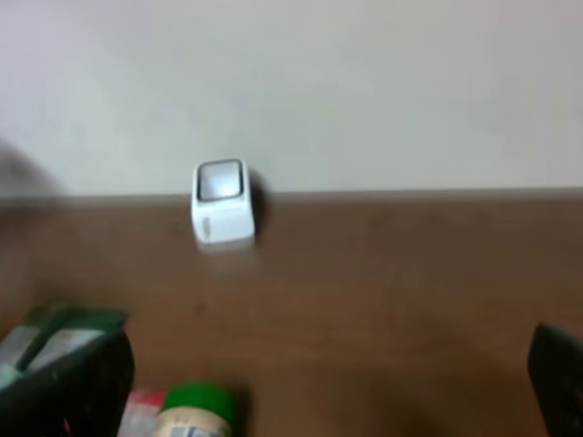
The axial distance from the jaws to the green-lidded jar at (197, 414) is 148 millimetres.
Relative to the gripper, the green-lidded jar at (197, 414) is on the left.
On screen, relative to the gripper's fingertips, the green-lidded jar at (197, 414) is lower.
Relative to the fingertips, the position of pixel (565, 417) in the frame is lower.
